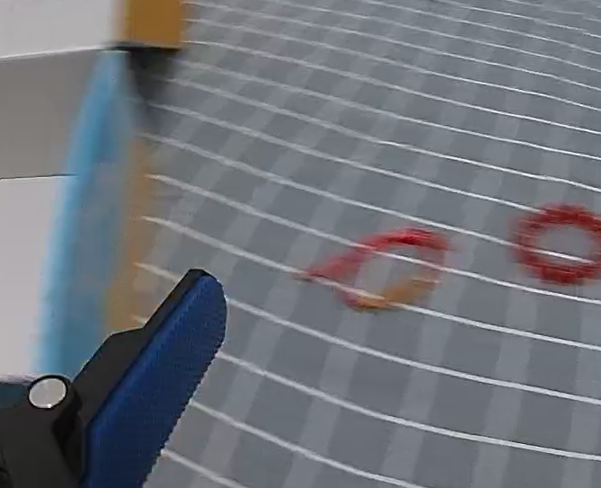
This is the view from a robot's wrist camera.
nearer of pixel (538,466) and pixel (8,244) = pixel (538,466)
farthest of pixel (482,456) and pixel (118,80) = pixel (118,80)
pixel (8,244)–pixel (118,80) distance = 0.176m
sensor-to-pixel (515,196) distance = 0.404m
nearest pick (pixel (576,290), pixel (348,60)) = pixel (576,290)
spatial distance pixel (538,466) to pixel (348,60) = 0.411m
straight-line distance pixel (576,290) to pixel (482,456) = 0.136m
